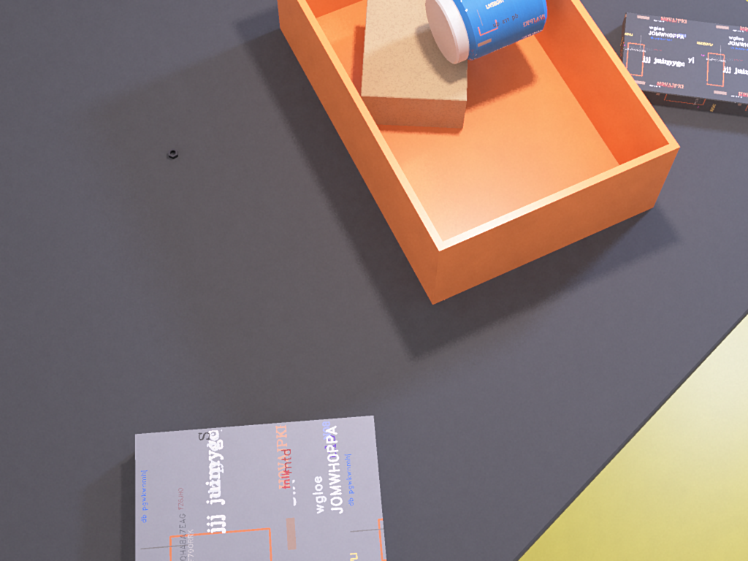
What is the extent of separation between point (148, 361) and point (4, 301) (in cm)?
16.4

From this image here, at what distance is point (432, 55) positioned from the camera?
1298 mm

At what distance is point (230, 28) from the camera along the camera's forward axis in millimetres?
1382

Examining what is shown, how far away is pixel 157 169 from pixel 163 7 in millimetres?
214

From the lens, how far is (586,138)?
131.9cm

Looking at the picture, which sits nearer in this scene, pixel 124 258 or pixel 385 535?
pixel 385 535

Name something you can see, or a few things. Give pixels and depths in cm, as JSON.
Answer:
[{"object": "box", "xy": [409, 69], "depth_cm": 129.1}]

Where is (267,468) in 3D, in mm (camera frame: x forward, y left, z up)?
(1131, 98, -174)

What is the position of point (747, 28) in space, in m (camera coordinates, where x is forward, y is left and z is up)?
(1.360, -0.414, 0.280)

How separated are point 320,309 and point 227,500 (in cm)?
22.1

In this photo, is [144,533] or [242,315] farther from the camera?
[242,315]

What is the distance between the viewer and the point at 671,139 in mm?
1182

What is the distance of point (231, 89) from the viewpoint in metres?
1.347

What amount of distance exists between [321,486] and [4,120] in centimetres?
54.5

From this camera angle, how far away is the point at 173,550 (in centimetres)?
109.8

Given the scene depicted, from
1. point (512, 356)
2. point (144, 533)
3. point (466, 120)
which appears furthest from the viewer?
point (466, 120)

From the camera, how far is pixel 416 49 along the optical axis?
1.302m

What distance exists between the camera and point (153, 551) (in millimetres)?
1098
